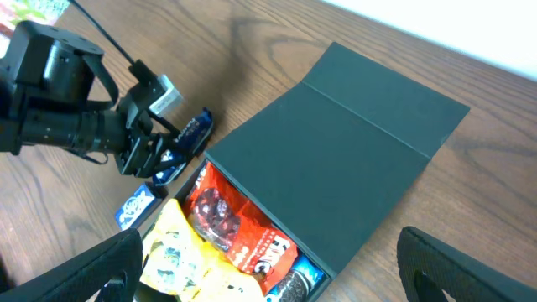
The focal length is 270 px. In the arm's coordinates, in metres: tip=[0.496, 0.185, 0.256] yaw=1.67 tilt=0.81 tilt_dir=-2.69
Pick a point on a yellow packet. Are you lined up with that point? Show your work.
Yellow packet: pixel (189, 272)
Spot straight below the gripper: (333, 243)
Error right in the image ≈ -0.165 m
Error up in the image ≈ -0.034 m
Image right, in the arm's axes = (cos(yaw), sin(yaw)) = (cos(1.67), sin(1.67)) = (-0.099, 0.995)
Image up, in the arm's axes = (-sin(yaw), cos(yaw)) = (-0.995, -0.099)
Move = error right × image right + error up × image up = -0.165 × (-0.099, 0.995) + (-0.034) × (-0.995, -0.099) = (0.050, -0.161) m
New position = tip + move = (0.496, 0.185) + (0.050, -0.161) = (0.546, 0.024) m
Distance to move = √(0.050² + (-0.161)²) = 0.169 m
Lined up (within 0.02 m)? 0.169 ≥ 0.02, so no
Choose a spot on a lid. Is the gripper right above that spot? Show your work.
Lid: pixel (325, 158)
Spot straight below the gripper: (333, 243)
Error right in the image ≈ -0.008 m
Error up in the image ≈ 0.095 m
Image right, in the arm's axes = (cos(yaw), sin(yaw)) = (cos(1.67), sin(1.67)) = (-0.099, 0.995)
Image up, in the arm's axes = (-sin(yaw), cos(yaw)) = (-0.995, -0.099)
Move = error right × image right + error up × image up = -0.008 × (-0.099, 0.995) + 0.095 × (-0.995, -0.099) = (-0.094, -0.017) m
New position = tip + move = (0.496, 0.185) + (-0.094, -0.017) = (0.402, 0.168) m
Distance to move = √((-0.094)² + (-0.017)²) = 0.096 m
Lined up (within 0.02 m)? 0.096 ≥ 0.02, so no
